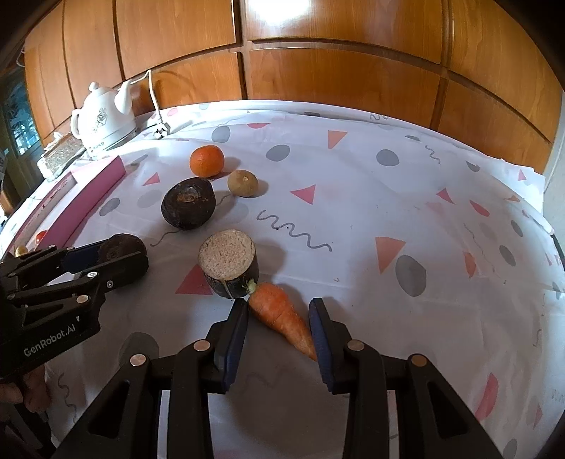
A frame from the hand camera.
Input: If a detector's box for the white kettle landed squarely on the small brown fruit seen at (242, 182), is the box displaced to the right or left of where it belongs?
[a] right
[b] left
Output: a
Input: If the image were wrongly displayed as its mirror image, which way would one look from the small brown fruit seen at (242, 182) to find the white kettle, right or left?
[a] right
[b] left
Output: a
Input: If someone viewed this photo upside down, would the white kettle look lower than the dark oval fruit seen at (189, 204) to them?
[a] no
[b] yes
Output: b
Input: Would rotating the camera to the right push the dark oval fruit seen at (189, 204) further from the centre of view?
[a] yes
[b] no
Output: a
Input: If a ripple spread out evenly in all directions from the camera, which object would it pass first, the carrot or the small brown fruit seen at (242, 182)?
[a] the carrot
[b] the small brown fruit
Output: a
